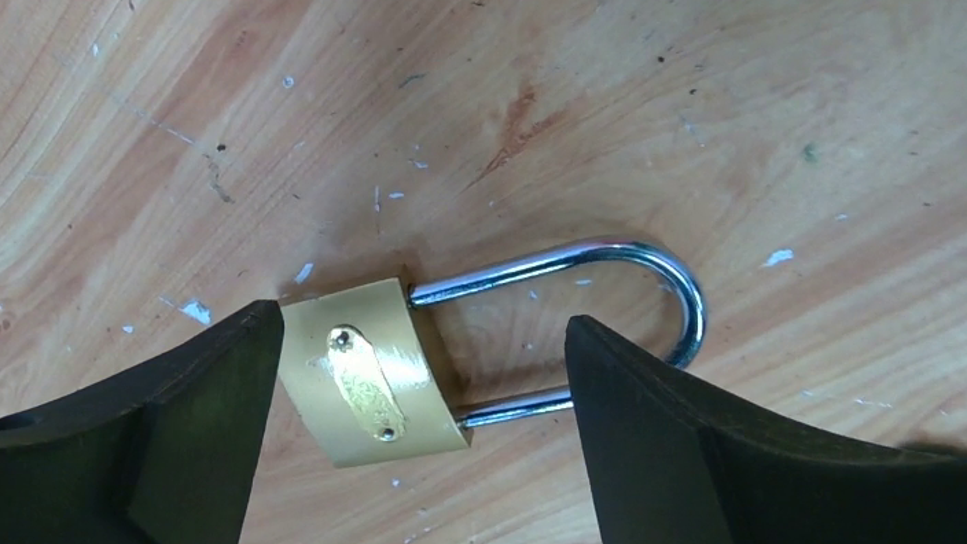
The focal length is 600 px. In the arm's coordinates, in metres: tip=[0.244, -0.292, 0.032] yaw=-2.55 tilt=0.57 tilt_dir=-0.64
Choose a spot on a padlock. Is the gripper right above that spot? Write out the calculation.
Padlock: pixel (368, 372)
Where the gripper would land: (430, 307)
Error right in the picture ≈ -0.015 m
Error up in the picture ≈ -0.019 m
Picture right, in the arm's axes = (cos(yaw), sin(yaw)) = (cos(-2.55), sin(-2.55)) = (-0.830, -0.558)
Picture up, in the arm's axes = (-sin(yaw), cos(yaw)) = (0.558, -0.830)
Move = error right × picture right + error up × picture up = -0.015 × (-0.830, -0.558) + (-0.019) × (0.558, -0.830) = (0.002, 0.024) m
Target = tip + move = (0.244, -0.292) + (0.002, 0.024) = (0.246, -0.268) m
Length of the move = √(0.002² + 0.024²) = 0.024 m
Lined up (within 0.02 m)? 0.024 ≥ 0.02, so no
